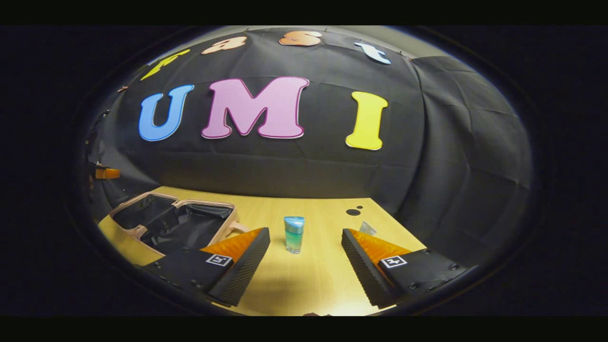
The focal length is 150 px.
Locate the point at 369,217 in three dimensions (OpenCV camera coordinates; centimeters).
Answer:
(24.8, 15.2, 48.9)

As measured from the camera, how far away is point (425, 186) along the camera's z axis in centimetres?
55.0

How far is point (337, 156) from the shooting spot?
0.528 metres

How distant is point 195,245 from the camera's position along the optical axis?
242mm

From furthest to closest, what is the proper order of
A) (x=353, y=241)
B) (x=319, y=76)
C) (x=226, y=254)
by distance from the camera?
(x=319, y=76)
(x=353, y=241)
(x=226, y=254)

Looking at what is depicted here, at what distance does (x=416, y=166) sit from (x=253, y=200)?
0.847 meters

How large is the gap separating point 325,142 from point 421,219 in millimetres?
705

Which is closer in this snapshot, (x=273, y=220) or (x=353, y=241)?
(x=353, y=241)

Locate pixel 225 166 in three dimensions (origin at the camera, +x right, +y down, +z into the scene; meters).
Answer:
(-0.305, -0.070, 0.495)

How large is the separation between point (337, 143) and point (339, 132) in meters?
0.046

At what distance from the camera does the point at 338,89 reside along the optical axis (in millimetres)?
390

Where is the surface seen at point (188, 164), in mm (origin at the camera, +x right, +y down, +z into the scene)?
(-508, -89, 458)

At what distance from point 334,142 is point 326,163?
94 mm

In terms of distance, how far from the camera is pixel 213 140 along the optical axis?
0.427 m

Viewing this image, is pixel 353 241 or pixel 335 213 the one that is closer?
pixel 353 241

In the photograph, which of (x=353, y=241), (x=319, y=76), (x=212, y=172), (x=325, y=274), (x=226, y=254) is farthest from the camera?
(x=212, y=172)

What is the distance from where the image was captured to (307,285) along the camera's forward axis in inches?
8.11

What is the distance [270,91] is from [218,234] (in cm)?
49.4

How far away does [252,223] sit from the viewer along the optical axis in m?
0.405

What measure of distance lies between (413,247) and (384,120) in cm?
55.4

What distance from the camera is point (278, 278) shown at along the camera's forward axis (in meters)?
0.218

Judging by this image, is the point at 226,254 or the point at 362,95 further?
the point at 362,95

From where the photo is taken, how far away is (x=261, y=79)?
33.8 centimetres
